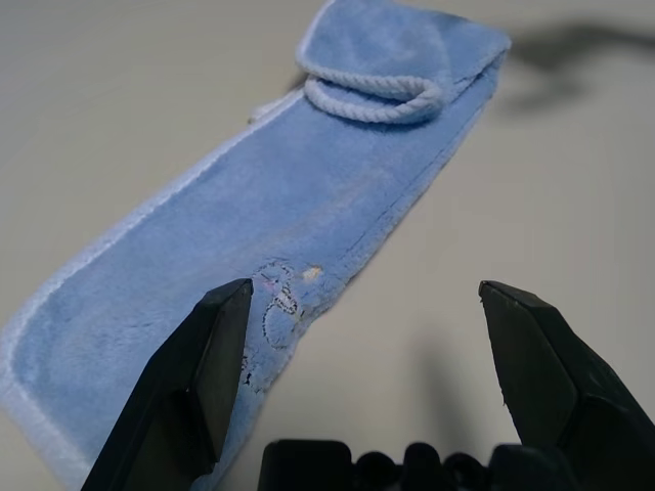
Q: Checking: how far is the towel located at (297, 205) from my camera right now in mm? Answer in JSON.
A: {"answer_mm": 175}
Q: From the viewpoint of this shot, is the spot at pixel (514, 332) under 50 millimetres away? Answer in JSON.
A: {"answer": false}
Q: Are the camera and the spot at pixel (51, 89) separated by more than 590 millimetres? Answer in JSON.
A: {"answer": false}
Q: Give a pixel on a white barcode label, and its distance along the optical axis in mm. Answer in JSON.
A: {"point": null, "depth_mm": null}
